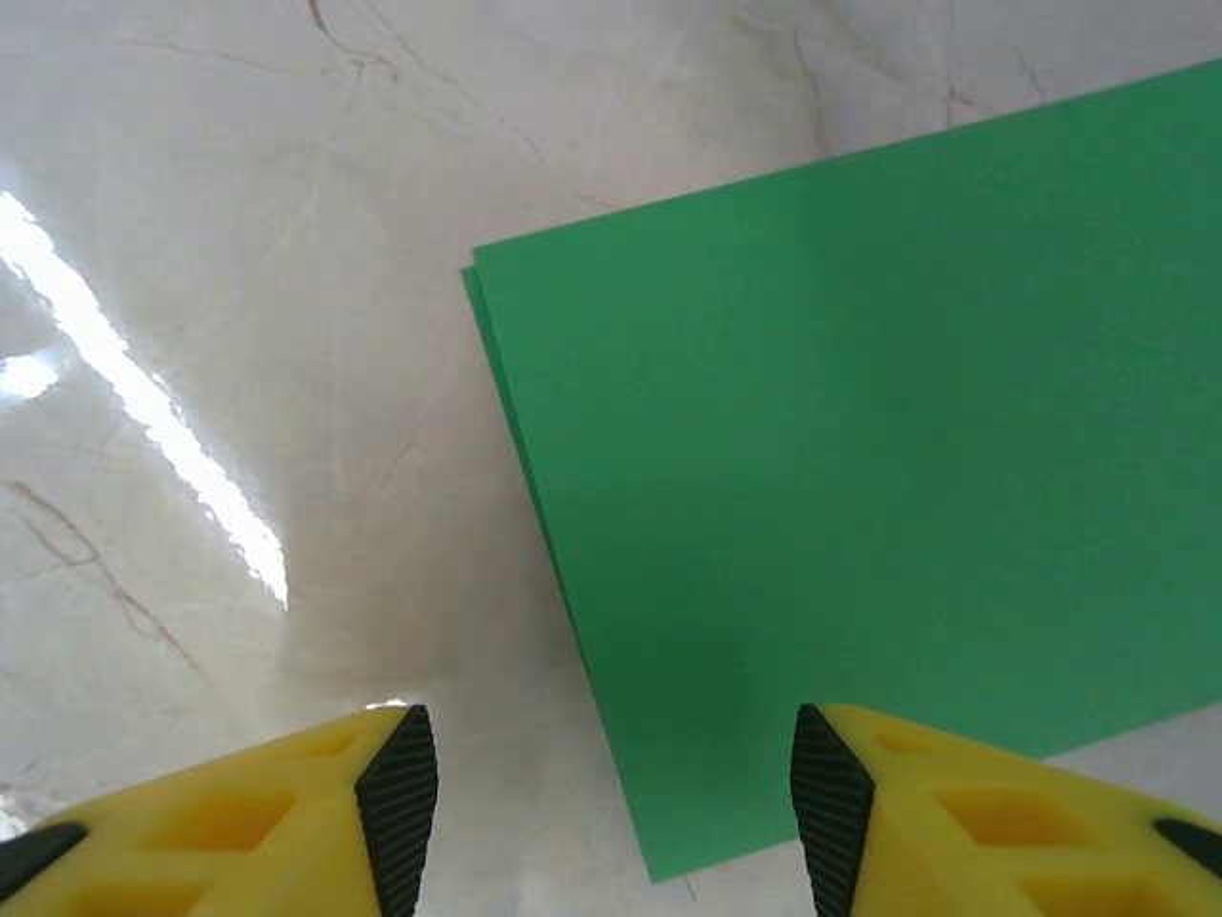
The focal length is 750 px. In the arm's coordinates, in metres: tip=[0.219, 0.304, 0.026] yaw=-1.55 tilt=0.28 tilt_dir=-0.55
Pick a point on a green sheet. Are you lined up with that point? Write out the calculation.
Green sheet: at (867, 421)
Going straight down, the gripper lands at: (597, 682)
Offset right in the picture ≈ 0.039 m
Offset up in the picture ≈ 0.037 m
Picture right, in the arm's axes = (cos(yaw), sin(yaw)) = (cos(-1.55), sin(-1.55)) = (0.021, -1.000)
Picture up, in the arm's axes = (-sin(yaw), cos(yaw)) = (1.000, 0.021)
Move = offset right × picture right + offset up × picture up = 0.039 × (0.021, -1.000) + 0.037 × (1.000, 0.021) = (0.038, -0.038) m
Target = tip + move = (0.219, 0.304) + (0.038, -0.038) = (0.257, 0.266) m
Distance to move = √(0.038² + (-0.038)²) = 0.054 m
Lined up (within 0.02 m)? 0.054 ≥ 0.02, so no
